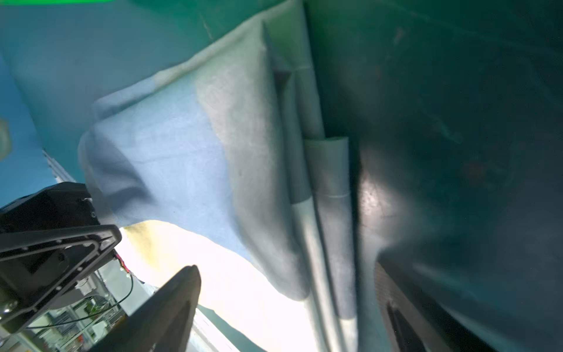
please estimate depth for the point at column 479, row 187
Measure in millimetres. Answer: It's 65 mm away.
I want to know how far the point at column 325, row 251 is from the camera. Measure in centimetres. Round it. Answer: Approximately 9 cm.
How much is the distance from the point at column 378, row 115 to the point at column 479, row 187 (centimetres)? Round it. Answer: The distance is about 4 cm.
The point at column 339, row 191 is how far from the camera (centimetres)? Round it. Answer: About 8 cm.
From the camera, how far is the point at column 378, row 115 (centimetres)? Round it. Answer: Looks like 7 cm.
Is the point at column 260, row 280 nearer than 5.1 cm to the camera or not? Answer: no
